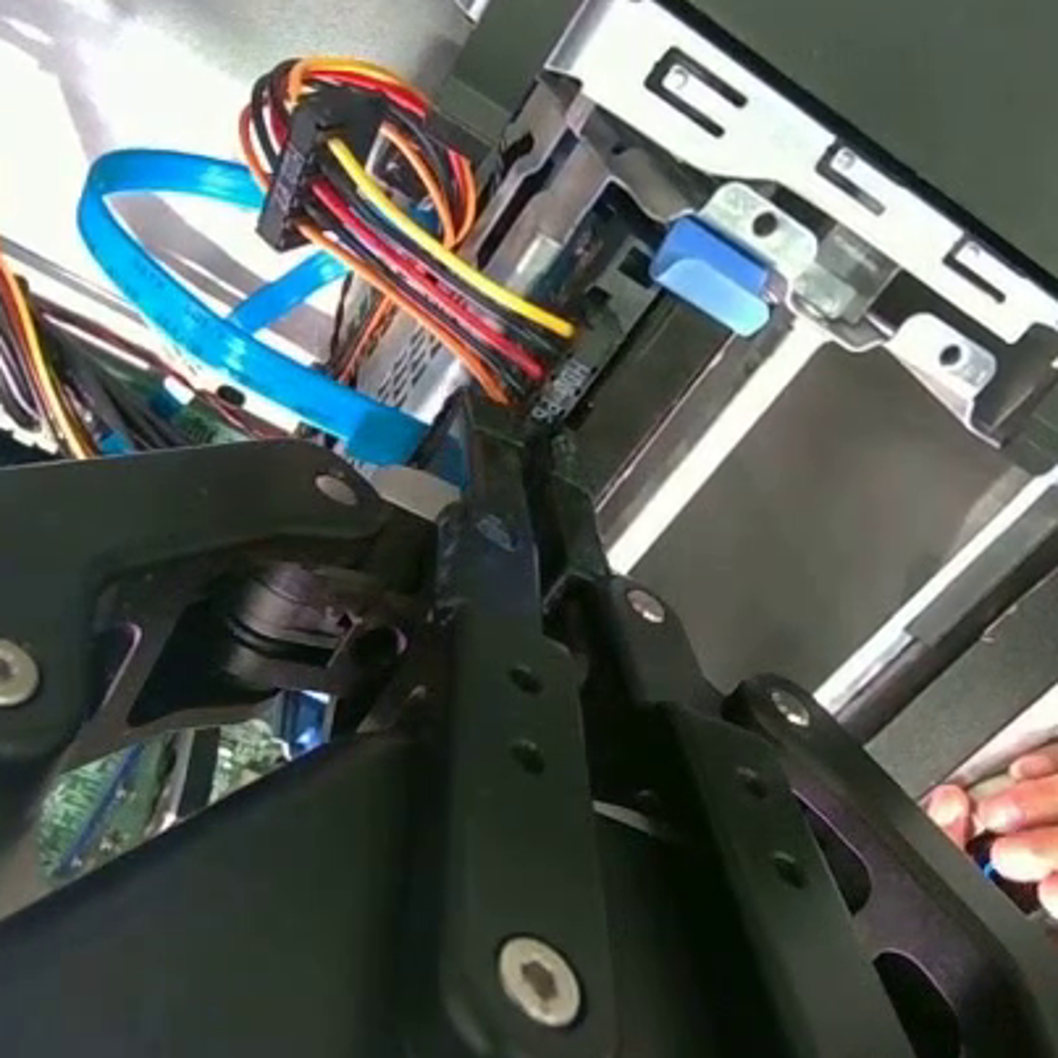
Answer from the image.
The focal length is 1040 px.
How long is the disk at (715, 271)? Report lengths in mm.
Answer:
17 mm
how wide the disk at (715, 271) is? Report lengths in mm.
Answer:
10 mm
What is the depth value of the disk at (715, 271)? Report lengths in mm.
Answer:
140 mm
